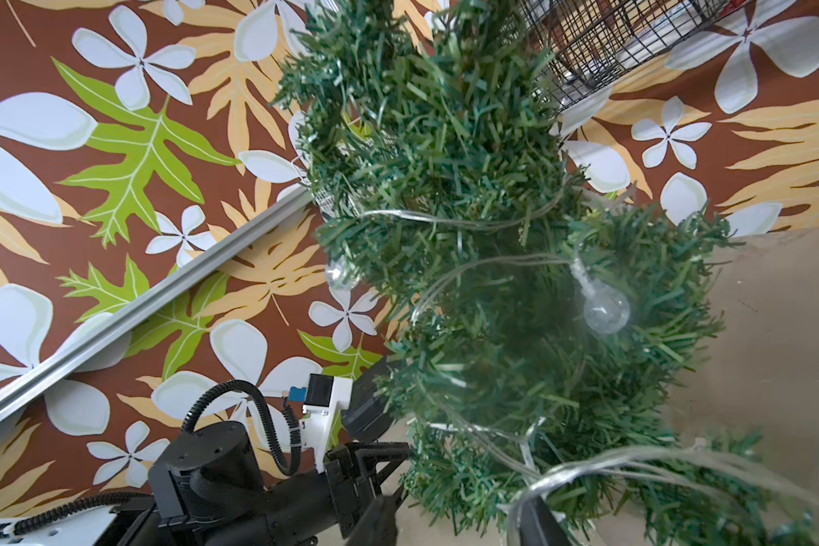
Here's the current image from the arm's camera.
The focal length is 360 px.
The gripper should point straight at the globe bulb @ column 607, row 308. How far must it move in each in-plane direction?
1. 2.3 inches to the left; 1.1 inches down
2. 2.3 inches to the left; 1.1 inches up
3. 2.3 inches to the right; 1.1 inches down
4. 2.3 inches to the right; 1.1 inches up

4.

